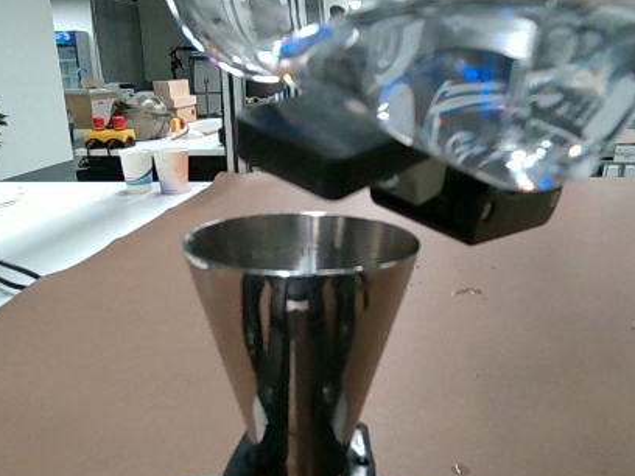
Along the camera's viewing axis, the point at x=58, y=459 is 37 cm out.
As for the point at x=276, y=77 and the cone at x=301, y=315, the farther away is the point at x=276, y=77.
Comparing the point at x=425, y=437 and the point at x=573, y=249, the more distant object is the point at x=573, y=249.
